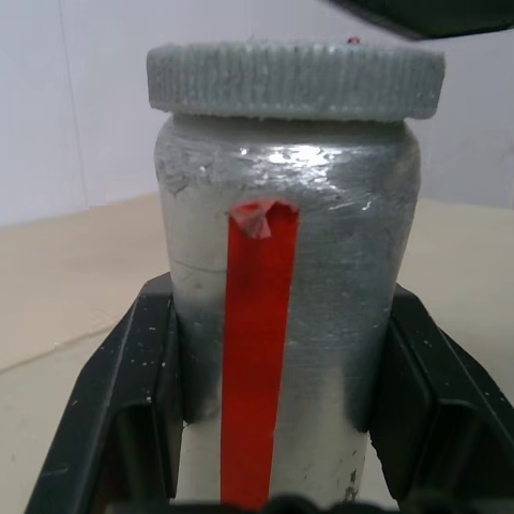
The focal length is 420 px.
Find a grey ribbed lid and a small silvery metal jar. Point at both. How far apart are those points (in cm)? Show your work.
Grey ribbed lid: at (303, 80), depth: about 5.4 cm
Small silvery metal jar: at (296, 123), depth: about 5.8 cm
Gap in the image plane: about 0.4 cm
Depth gap = 5.8 - 5.4 = 0.4 cm
Total distance = sqrt(gap in the image plane^2 + depth gap^2) = sqrt(0.4^2 + 0.4^2) = 0.6 cm
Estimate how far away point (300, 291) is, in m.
0.061
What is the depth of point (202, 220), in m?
0.063
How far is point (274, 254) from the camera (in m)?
0.058
